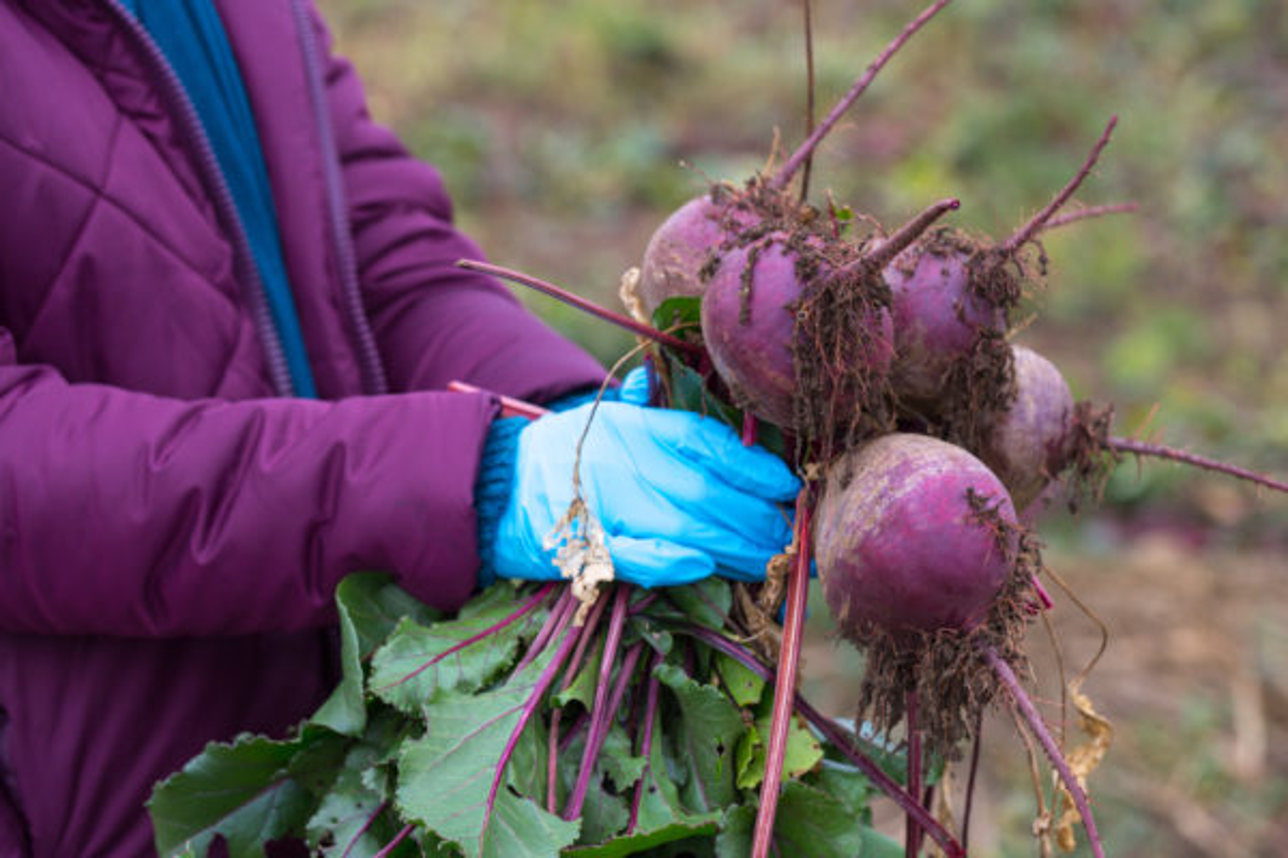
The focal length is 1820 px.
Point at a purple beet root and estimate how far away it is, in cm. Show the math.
Position in the image: (913, 537)
Edges: (838, 623), (982, 464)
Span in the image = √((982 − 838)² + (623 − 464)²) = 215 px
Physical span ≈ 8.7 cm
Distance = focal length × physical span ÷ span in the image = 1820 × 8.7 ÷ 215 = 73.6 cm
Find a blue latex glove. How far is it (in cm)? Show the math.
Position in the image: (649, 496)
Edges: (514, 487), (793, 498)
Span in the image = √((793 − 514)² + (498 − 487)²) = 279 px
Physical span ≈ 13.0 cm
Distance = focal length × physical span ÷ span in the image = 1820 × 13.0 ÷ 279 = 84.8 cm
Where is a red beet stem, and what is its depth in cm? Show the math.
Position in the image: (580, 303)
Edges: (458, 260), (700, 350)
Span in the image = √((700 − 458)² + (350 − 260)²) = 258 px
Physical span ≈ 11.4 cm
Distance = focal length × physical span ÷ span in the image = 1820 × 11.4 ÷ 258 = 80.4 cm
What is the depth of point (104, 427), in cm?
77.4
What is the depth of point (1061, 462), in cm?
85.3
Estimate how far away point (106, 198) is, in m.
0.81
